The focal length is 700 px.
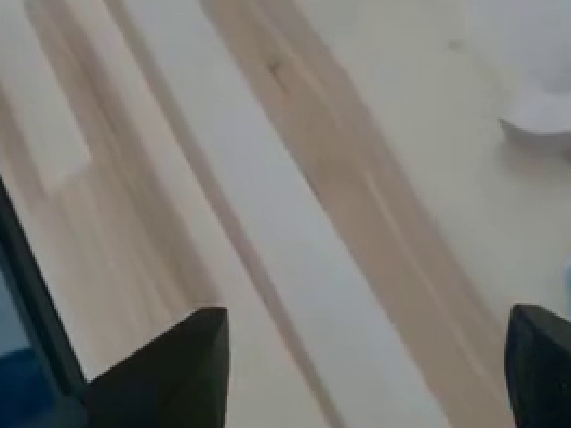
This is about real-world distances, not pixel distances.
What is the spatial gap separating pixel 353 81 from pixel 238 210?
0.077 meters

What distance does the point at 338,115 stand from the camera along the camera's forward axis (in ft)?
1.010

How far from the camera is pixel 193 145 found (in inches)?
13.24

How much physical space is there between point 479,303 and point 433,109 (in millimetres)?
82

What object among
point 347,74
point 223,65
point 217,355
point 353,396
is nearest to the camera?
point 217,355

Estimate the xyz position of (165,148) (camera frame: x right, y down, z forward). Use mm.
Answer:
(-58, -32, 342)

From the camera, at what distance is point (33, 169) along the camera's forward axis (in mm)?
374

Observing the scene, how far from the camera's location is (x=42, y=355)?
35.3cm

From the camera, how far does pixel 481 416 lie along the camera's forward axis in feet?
0.867

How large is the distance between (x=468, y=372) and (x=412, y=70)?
127mm

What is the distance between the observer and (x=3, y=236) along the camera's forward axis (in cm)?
37.7

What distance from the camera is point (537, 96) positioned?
0.854 feet

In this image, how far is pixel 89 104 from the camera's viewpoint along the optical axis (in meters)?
0.366

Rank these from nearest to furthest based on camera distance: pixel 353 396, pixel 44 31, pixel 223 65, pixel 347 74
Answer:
pixel 353 396
pixel 347 74
pixel 223 65
pixel 44 31

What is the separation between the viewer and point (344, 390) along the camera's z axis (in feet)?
0.942

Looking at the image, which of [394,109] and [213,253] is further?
[213,253]

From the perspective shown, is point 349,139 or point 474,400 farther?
point 349,139

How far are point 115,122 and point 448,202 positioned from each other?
0.174 metres

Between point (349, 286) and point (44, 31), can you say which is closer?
point (349, 286)

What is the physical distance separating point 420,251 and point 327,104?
0.078 meters

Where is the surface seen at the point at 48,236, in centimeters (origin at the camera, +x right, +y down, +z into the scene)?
(-12.1, 1.2, 36.3)

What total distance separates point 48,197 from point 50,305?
0.056 m

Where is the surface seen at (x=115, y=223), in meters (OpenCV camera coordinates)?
(-0.083, 0.005, 0.347)
